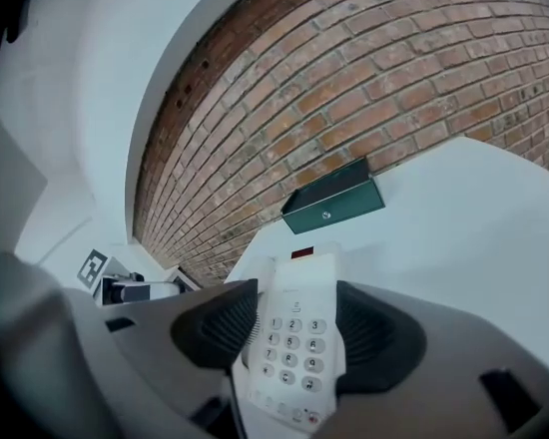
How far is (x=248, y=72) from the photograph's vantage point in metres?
0.34

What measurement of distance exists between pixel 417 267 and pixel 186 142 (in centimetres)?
81.4

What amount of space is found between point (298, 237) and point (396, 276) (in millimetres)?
259

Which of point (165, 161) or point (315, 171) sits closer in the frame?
point (315, 171)

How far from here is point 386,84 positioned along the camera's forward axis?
0.23m

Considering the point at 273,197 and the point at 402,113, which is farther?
the point at 273,197

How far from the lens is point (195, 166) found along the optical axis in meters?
0.62

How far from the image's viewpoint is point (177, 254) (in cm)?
135.6

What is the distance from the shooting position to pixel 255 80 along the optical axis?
0.35 metres

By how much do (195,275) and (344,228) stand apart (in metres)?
1.67

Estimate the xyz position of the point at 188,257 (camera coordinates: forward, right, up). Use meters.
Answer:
(1.273, -0.776, -0.347)

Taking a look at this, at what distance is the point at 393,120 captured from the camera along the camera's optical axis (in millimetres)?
274

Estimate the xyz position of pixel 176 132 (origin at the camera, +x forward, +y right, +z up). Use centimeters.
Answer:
(55.6, -44.5, 37.4)

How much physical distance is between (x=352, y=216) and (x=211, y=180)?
1.906 ft

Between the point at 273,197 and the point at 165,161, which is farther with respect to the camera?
the point at 165,161

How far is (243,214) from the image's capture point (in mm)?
673

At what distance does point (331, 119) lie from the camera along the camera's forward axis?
34.0 cm

